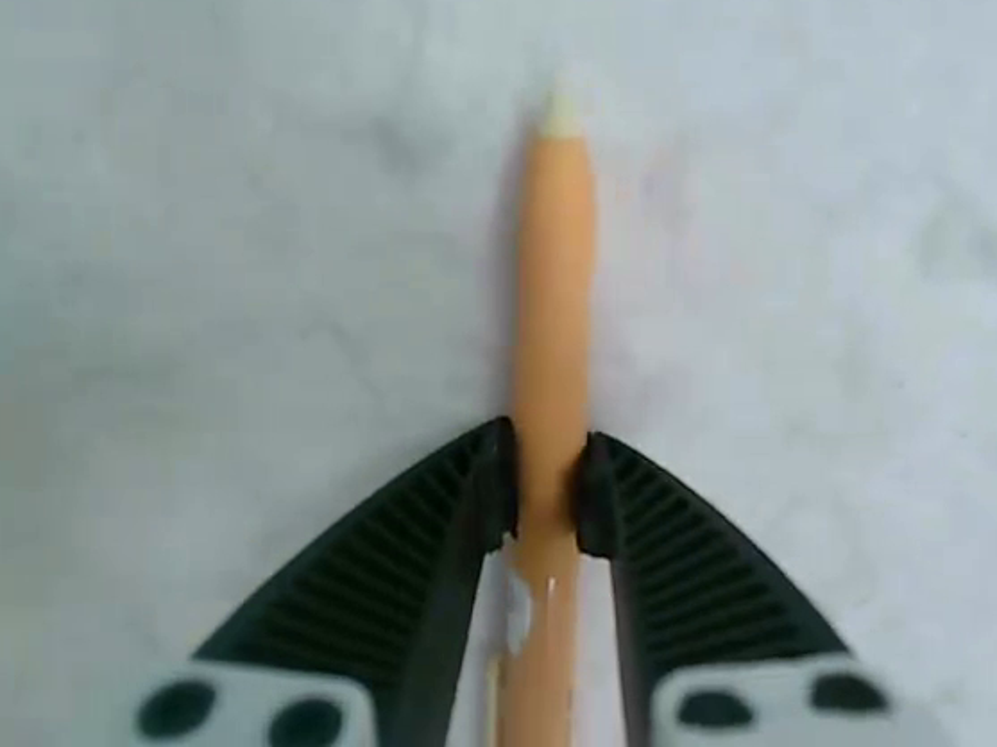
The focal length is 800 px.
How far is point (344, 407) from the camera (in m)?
0.13
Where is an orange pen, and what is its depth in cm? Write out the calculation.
Location: (555, 280)
Edges: (512, 420), (587, 423)
Span in pixels = sqrt((587 - 512)**2 + (423 - 420)**2) = 75 px
True span ~ 1.2 cm
Depth = focal length * true span / span in pixels = 800 * 1.2 / 75 = 12.8 cm
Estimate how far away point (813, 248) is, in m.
0.13
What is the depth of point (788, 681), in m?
0.08
